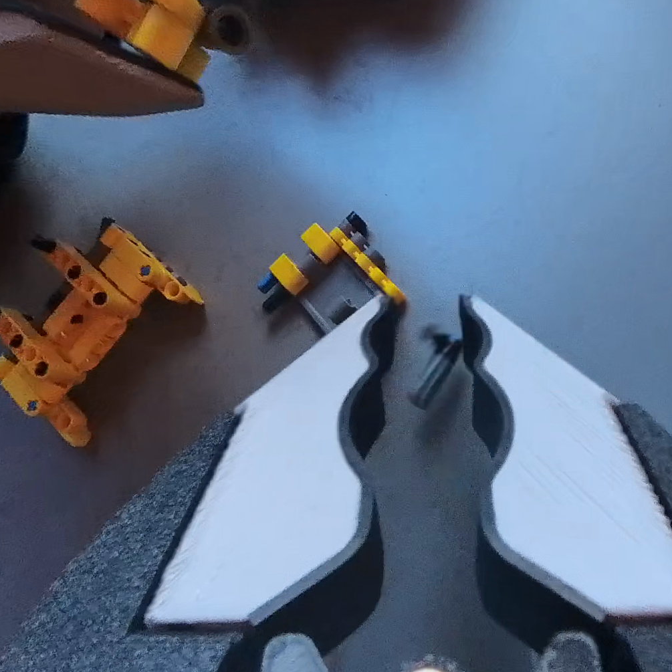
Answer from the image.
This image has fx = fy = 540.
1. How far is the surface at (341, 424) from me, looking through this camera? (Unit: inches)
3.6 in from the camera.
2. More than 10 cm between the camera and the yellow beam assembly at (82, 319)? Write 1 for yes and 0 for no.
1
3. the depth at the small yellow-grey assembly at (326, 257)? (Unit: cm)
Around 19.8 cm.
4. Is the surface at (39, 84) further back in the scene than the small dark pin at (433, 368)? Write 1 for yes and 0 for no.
0
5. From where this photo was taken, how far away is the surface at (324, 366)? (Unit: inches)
Its depth is about 4.3 in.
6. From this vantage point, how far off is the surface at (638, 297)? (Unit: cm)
14.7 cm from the camera.
